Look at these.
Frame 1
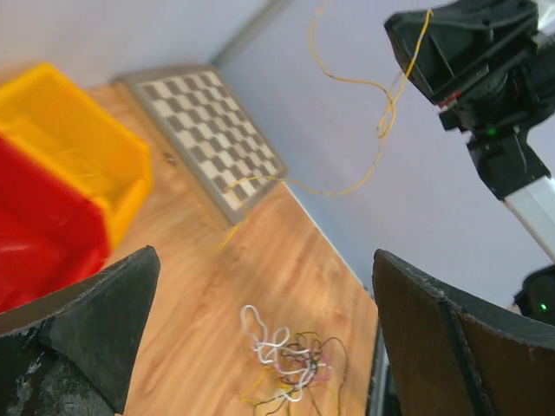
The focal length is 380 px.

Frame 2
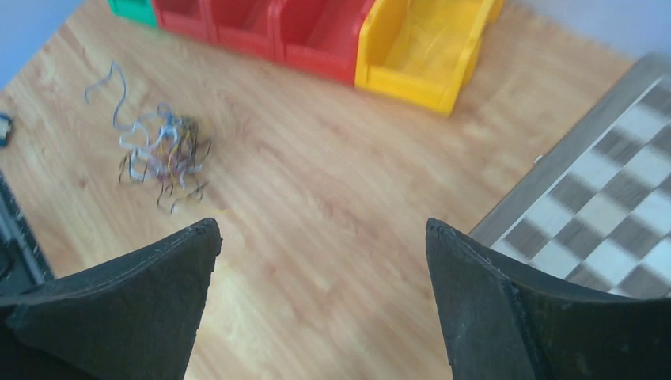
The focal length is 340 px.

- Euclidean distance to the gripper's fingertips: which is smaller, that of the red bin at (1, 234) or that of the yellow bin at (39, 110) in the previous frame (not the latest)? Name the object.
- the red bin
